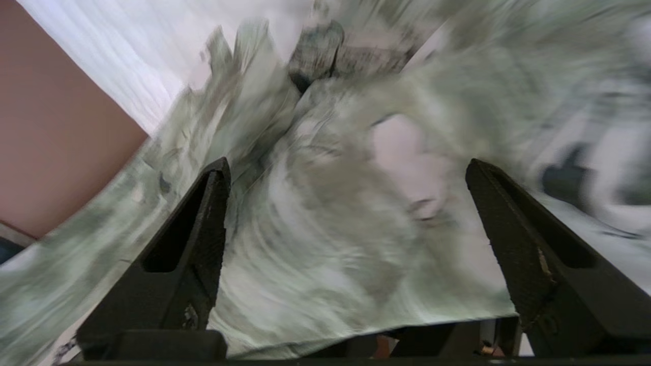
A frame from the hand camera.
Prompt: distance camera the point at <214, 22>
Response: ~12.2 in

Prompt: What's the spatial distance between the point at <214, 22> and the point at <287, 26>?
Response: ~4.0 in

Prompt: From where this photo was taken, how far away is the point at <287, 26>?
Response: ~9.9 in

